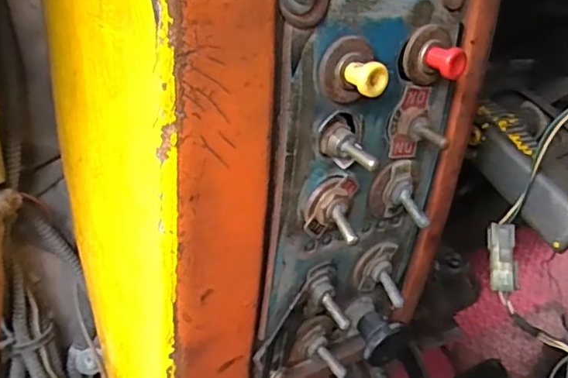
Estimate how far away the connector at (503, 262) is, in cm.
29.9
